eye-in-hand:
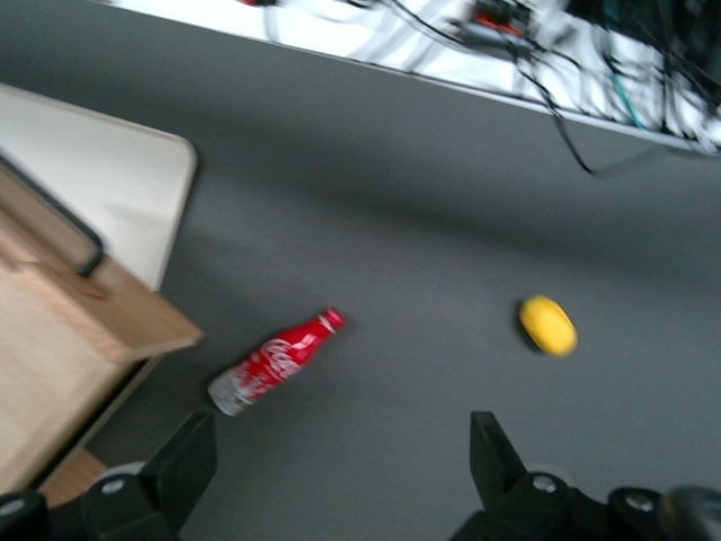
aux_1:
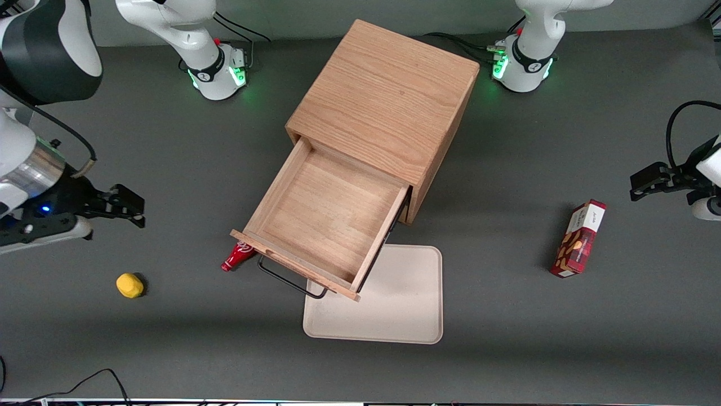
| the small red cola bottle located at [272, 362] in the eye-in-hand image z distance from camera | 54.8 cm |
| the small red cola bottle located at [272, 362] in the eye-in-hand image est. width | 5.5 cm |
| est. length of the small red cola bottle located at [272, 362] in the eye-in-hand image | 19.3 cm |
